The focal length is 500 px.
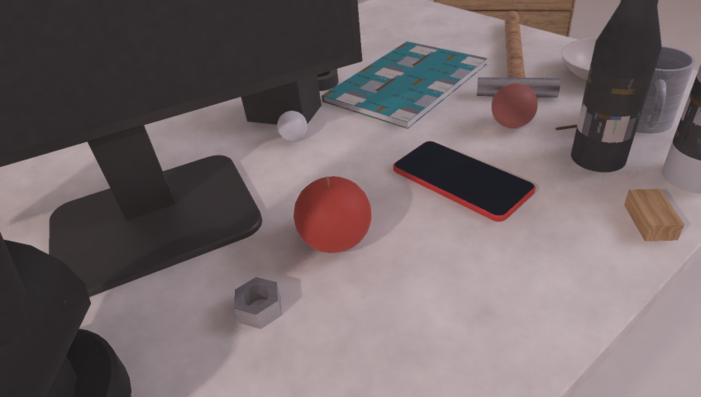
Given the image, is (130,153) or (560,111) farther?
(560,111)

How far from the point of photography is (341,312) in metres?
0.451

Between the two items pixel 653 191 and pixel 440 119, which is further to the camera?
pixel 440 119

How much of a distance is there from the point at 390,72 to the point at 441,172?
0.272m

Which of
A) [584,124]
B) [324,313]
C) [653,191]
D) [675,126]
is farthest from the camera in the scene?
[675,126]

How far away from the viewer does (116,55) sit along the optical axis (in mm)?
460

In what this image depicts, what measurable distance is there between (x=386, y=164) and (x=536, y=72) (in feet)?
1.059

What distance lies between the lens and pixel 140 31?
0.457 metres

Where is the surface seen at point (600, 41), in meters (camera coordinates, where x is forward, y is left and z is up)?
(0.505, -0.251, 0.157)

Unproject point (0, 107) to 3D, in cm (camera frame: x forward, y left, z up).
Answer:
(44.2, 30.7, 7.9)

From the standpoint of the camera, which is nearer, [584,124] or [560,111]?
[584,124]

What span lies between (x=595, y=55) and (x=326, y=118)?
1.160ft

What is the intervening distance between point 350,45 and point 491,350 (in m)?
0.348

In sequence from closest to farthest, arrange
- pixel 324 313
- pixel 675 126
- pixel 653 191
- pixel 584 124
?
1. pixel 324 313
2. pixel 653 191
3. pixel 584 124
4. pixel 675 126

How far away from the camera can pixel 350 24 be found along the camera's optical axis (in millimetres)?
545

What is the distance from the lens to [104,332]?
0.459 meters

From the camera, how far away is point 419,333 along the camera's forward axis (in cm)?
42.6

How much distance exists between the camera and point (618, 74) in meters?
0.499

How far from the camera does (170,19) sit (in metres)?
0.463

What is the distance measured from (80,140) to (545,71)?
2.111 ft

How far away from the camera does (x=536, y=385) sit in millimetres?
381

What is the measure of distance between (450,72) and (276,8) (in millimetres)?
356

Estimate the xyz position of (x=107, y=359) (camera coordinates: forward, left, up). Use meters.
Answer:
(0.393, 0.189, -0.125)
